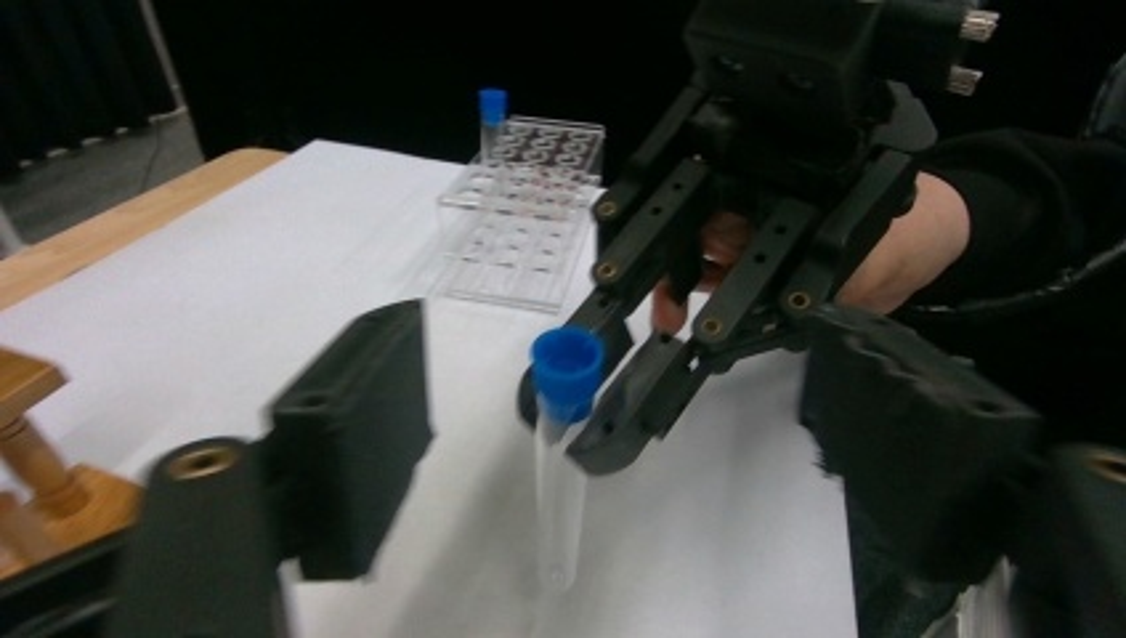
est. length of the blue cap at (569, 352) (cm) ... 2.4
the blue cap at (569, 352) distance from lens (cm) ... 14.8
breadth of the blue cap at (569, 352) (cm) ... 1.6
